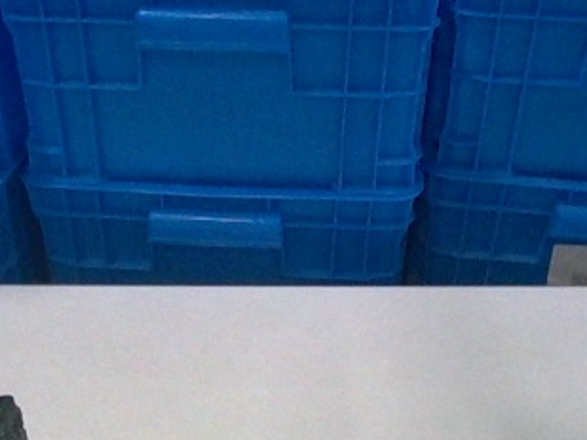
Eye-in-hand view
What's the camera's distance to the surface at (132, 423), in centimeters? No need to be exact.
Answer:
Looks like 45 cm.
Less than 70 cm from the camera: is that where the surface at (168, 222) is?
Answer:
yes
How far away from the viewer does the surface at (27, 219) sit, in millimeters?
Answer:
It's roughly 631 mm from the lens.
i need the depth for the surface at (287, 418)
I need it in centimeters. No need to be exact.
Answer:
I'd estimate 46 cm.
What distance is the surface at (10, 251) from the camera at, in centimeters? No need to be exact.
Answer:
Maybe 61 cm.
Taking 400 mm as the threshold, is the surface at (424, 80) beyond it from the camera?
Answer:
yes
